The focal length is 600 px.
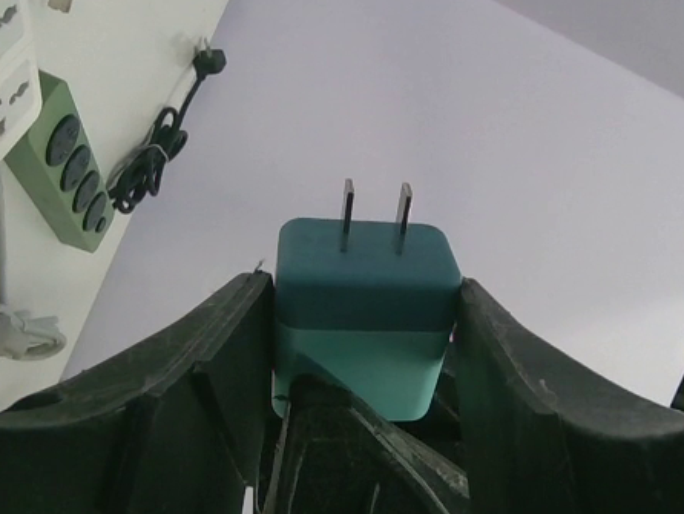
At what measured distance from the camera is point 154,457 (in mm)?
73

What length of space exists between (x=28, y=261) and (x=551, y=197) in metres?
0.690

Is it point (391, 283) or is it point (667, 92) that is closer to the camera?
point (391, 283)

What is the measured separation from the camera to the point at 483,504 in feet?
0.317

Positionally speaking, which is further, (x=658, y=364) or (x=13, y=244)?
(x=658, y=364)

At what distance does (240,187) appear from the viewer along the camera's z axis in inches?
32.43

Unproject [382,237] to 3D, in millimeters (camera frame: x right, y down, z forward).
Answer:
(10, -5, 141)

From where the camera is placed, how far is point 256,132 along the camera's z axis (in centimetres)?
82.7

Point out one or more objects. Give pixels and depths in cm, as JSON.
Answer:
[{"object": "teal plug", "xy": [368, 313], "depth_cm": 12.9}]

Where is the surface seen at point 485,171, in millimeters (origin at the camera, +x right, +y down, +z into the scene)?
(212, -127, 869)

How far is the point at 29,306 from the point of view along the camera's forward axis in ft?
1.810

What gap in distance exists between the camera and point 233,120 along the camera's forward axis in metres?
0.823

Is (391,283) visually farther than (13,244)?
No

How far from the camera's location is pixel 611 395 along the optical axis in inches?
2.95

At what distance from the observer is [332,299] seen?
4.98 inches

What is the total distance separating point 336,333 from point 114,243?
67.6 centimetres

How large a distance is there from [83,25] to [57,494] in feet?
1.439

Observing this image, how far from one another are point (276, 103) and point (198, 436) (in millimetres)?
782
